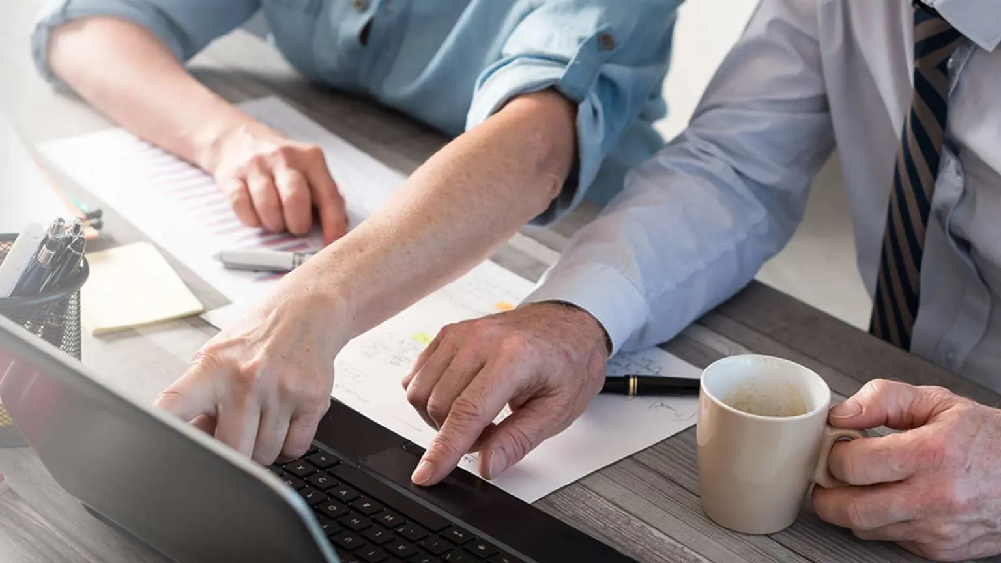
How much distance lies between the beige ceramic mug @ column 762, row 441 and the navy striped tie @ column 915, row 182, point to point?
approximately 0.38 metres
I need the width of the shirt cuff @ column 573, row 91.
approximately 0.14 metres
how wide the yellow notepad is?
approximately 0.09 metres
